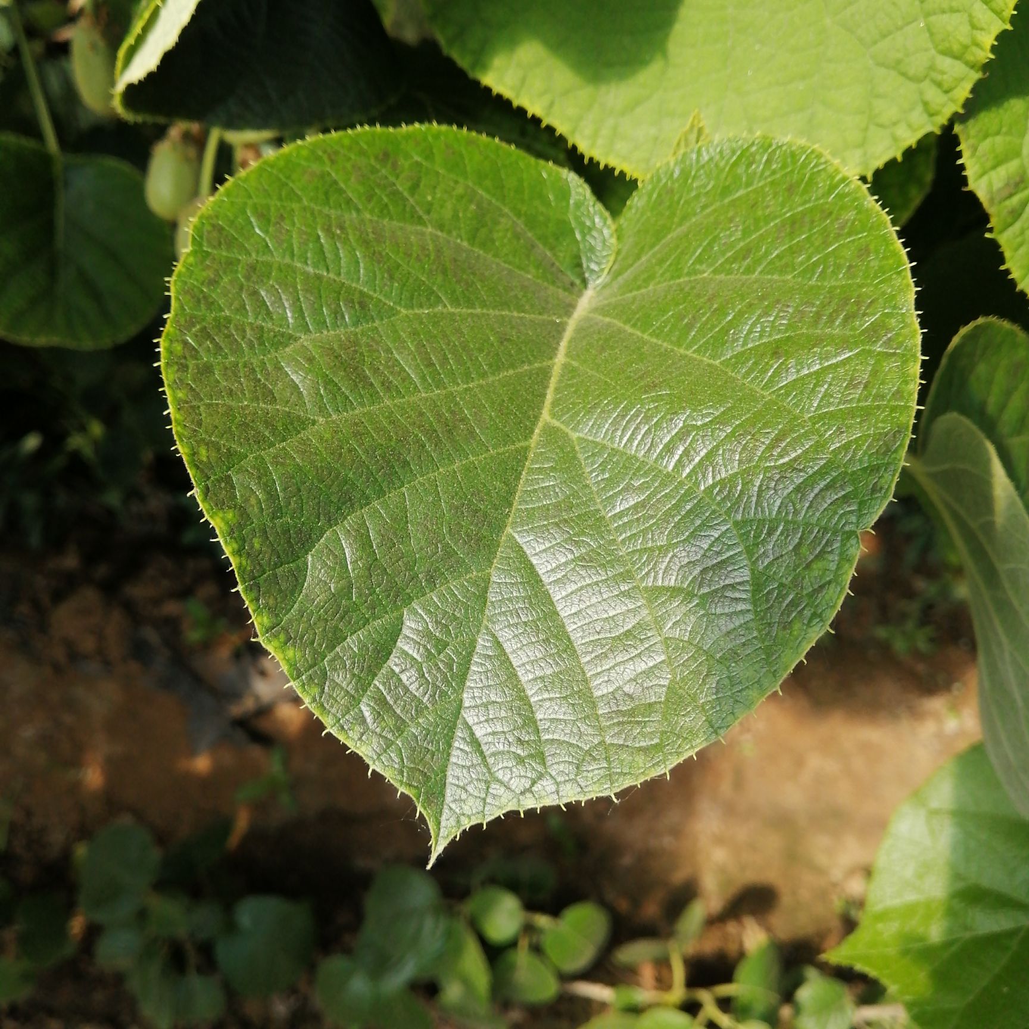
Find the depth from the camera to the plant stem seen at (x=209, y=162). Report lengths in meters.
0.382 meters from the camera.
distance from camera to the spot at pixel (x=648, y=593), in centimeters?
Looks like 27.8 centimeters.
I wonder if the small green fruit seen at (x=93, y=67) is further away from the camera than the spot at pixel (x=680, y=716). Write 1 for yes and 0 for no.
1
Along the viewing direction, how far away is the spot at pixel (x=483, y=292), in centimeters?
Its depth is about 30.8 centimeters.
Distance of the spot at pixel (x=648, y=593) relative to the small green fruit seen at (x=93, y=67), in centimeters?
roughly 22.2 centimeters
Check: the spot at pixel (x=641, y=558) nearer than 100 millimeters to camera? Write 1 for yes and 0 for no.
0
